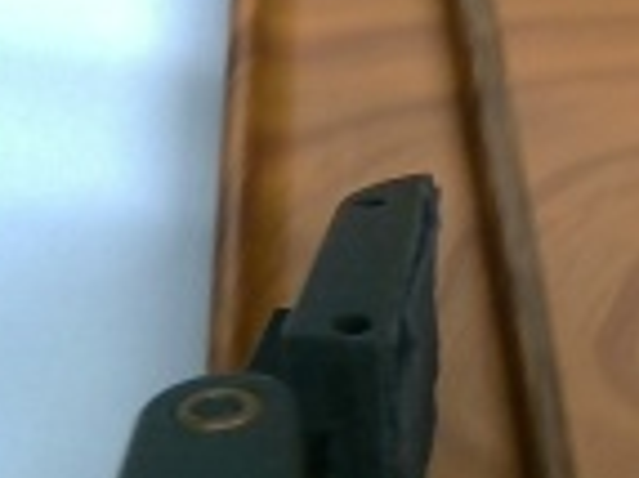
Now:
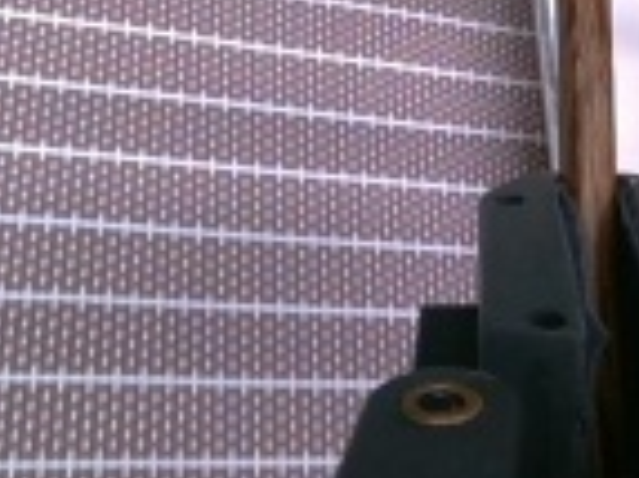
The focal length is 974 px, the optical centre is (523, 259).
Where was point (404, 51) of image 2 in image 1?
out of view
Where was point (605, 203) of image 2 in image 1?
on the gripper
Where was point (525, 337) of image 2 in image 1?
on the gripper
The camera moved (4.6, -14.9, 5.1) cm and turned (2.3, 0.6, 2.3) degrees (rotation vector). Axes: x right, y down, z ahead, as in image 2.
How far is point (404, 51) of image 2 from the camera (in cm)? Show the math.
Same point in image 1: out of view, so can't triangulate
Depth ≈ 18.9 cm
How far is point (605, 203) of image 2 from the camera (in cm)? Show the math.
Same point in image 1: it moves with the camera, so can't triangulate
Depth ≈ 10.3 cm
